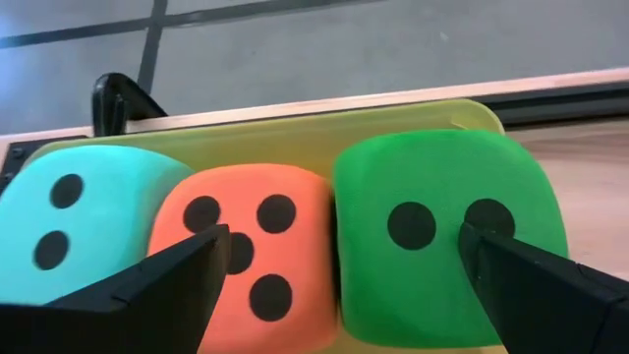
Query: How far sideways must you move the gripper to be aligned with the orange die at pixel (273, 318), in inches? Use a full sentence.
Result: The left/right displacement of the orange die at pixel (273, 318) relative to the tool tip is 1.0 in left.
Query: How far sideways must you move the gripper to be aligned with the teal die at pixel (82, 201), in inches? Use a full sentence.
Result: The left/right displacement of the teal die at pixel (82, 201) relative to the tool tip is 4.6 in left.
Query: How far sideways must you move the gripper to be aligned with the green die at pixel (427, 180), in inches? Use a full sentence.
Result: The left/right displacement of the green die at pixel (427, 180) relative to the tool tip is 1.2 in right.
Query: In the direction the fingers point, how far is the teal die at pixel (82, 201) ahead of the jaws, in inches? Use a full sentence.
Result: The teal die at pixel (82, 201) lies ahead of the gripper tips, along the gripper axis, by 1.3 in.
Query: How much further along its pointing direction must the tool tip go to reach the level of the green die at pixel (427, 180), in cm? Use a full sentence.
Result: For the fingertips to be even with the green die at pixel (427, 180), the arm must advance 1.5 cm.
